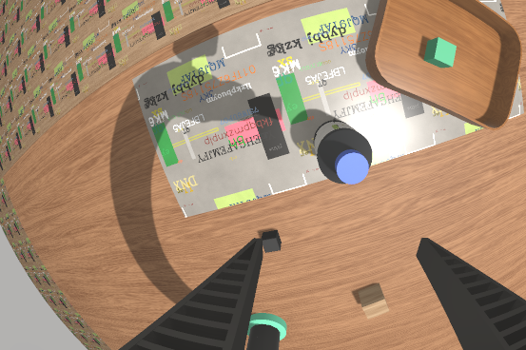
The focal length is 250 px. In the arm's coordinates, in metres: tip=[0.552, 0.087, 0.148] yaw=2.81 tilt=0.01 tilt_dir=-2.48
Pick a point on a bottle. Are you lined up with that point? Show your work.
Bottle: pixel (341, 152)
Going straight down, the gripper lands at: (321, 162)
Gap right in the picture ≈ 0.016 m
Gap up in the picture ≈ 0.017 m
Picture right, in the arm's axes = (cos(yaw), sin(yaw)) = (cos(2.81), sin(2.81)) = (-0.946, 0.326)
Picture up, in the arm's axes = (-sin(yaw), cos(yaw)) = (-0.326, -0.946)
Move = gap right · picture right + gap up · picture up = 0.016 · (-0.946, 0.326) + 0.017 · (-0.326, -0.946) = (-0.021, -0.011) m
Target = tip + move = (0.552, 0.087) + (-0.021, -0.011) = (0.531, 0.076) m
Length of the move = √((-0.021)² + (-0.011)²) = 0.024 m
Lined up (within 0.02 m)? 0.024 ≥ 0.02, so no
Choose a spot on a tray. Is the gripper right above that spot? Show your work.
Tray: pixel (457, 23)
Going straight down, the gripper lands at: (321, 162)
Gap right in the picture ≈ 0.215 m
Gap up in the picture ≈ 0.204 m
Picture right, in the arm's axes = (cos(yaw), sin(yaw)) = (cos(2.81), sin(2.81)) = (-0.946, 0.326)
Picture up, in the arm's axes = (-sin(yaw), cos(yaw)) = (-0.326, -0.946)
Move = gap right · picture right + gap up · picture up = 0.215 · (-0.946, 0.326) + 0.204 · (-0.326, -0.946) = (-0.270, -0.123) m
Target = tip + move = (0.552, 0.087) + (-0.270, -0.123) = (0.282, -0.036) m
Length of the move = √((-0.270)² + (-0.123)²) = 0.297 m
Lined up (within 0.02 m)? 0.297 ≥ 0.02, so no
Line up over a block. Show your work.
Block: pixel (271, 241)
Going straight down, the gripper lands at: (321, 162)
Gap right in the picture ≈ -0.059 m
Gap up in the picture ≈ -0.147 m
Picture right, in the arm's axes = (cos(yaw), sin(yaw)) = (cos(2.81), sin(2.81)) = (-0.946, 0.326)
Picture up, in the arm's axes = (-sin(yaw), cos(yaw)) = (-0.326, -0.946)
Move = gap right · picture right + gap up · picture up = -0.059 · (-0.946, 0.326) + (-0.147) · (-0.326, -0.946) = (0.104, 0.120) m
Target = tip + move = (0.552, 0.087) + (0.104, 0.120) = (0.656, 0.207) m
Length of the move = √(0.104² + 0.120²) = 0.159 m
Lined up before the move (within 0.02 m)? 0.159 ≥ 0.02, so no
